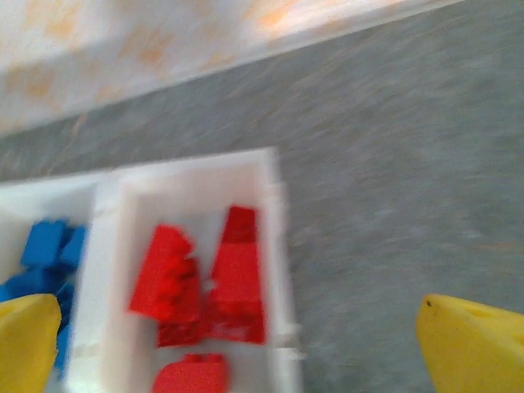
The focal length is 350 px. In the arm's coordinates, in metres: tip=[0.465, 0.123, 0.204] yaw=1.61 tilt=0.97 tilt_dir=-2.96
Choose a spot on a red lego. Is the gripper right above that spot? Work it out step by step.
Red lego: pixel (201, 374)
Spot straight below the gripper: (282, 343)
Offset right in the picture ≈ -0.056 m
Offset up in the picture ≈ -0.015 m
Picture right, in the arm's axes = (cos(yaw), sin(yaw)) = (cos(1.61), sin(1.61)) = (-0.039, 0.999)
Picture up, in the arm's axes = (-sin(yaw), cos(yaw)) = (-0.999, -0.039)
Move = offset right * picture right + offset up * picture up = -0.056 * (-0.039, 0.999) + (-0.015) * (-0.999, -0.039) = (0.017, -0.055) m
Goal = tip + move = (0.465, 0.123) + (0.017, -0.055) = (0.482, 0.068) m
Length of the move = sqrt(0.017^2 + (-0.055)^2) = 0.058 m
Lined up (within 0.02 m)? 0.058 >= 0.02, so no
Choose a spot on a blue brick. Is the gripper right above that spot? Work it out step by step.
Blue brick: pixel (46, 238)
Spot straight below the gripper: (282, 343)
Offset right in the picture ≈ -0.199 m
Offset up in the picture ≈ 0.087 m
Picture right, in the arm's axes = (cos(yaw), sin(yaw)) = (cos(1.61), sin(1.61)) = (-0.039, 0.999)
Picture up, in the arm's axes = (-sin(yaw), cos(yaw)) = (-0.999, -0.039)
Move = offset right * picture right + offset up * picture up = -0.199 * (-0.039, 0.999) + 0.087 * (-0.999, -0.039) = (-0.079, -0.202) m
Goal = tip + move = (0.465, 0.123) + (-0.079, -0.202) = (0.386, -0.079) m
Length of the move = sqrt((-0.079)^2 + (-0.202)^2) = 0.217 m
Lined up (within 0.02 m)? 0.217 >= 0.02, so no
